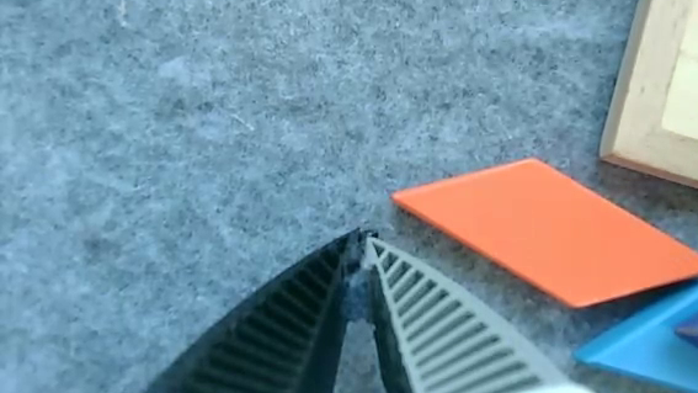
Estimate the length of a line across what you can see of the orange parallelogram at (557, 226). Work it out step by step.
Physical size ~ 2.5 cm
Endpoints: (526, 280), (582, 185)
Apparent size = sqrt((582 - 526)**2 + (280 - 185)**2) = 110 px
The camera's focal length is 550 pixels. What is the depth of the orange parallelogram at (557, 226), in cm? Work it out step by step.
Depth = focal length * physical size / apparent size = 550 * 2.5 / 110 = 12.5 cm
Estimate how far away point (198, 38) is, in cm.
13.5
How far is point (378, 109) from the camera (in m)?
0.134
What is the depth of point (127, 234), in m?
0.130
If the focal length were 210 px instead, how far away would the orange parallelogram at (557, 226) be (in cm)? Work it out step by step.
Depth = focal length * physical size / apparent size = 210 * 2.5 / 110 = 4.8 cm
